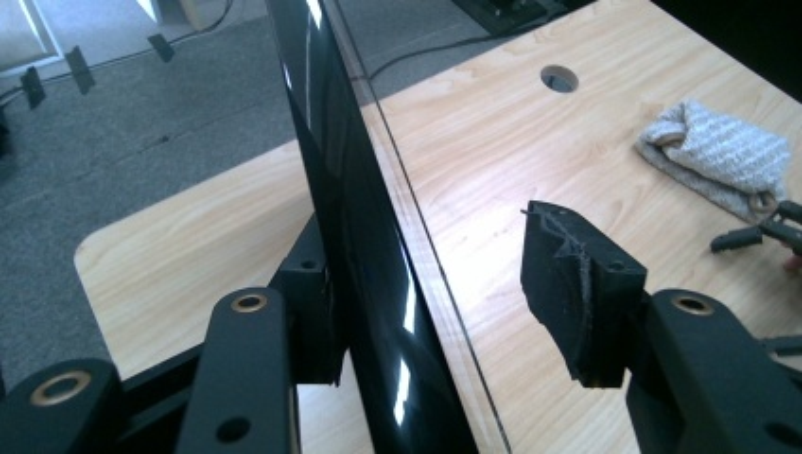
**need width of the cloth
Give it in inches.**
3.3 inches

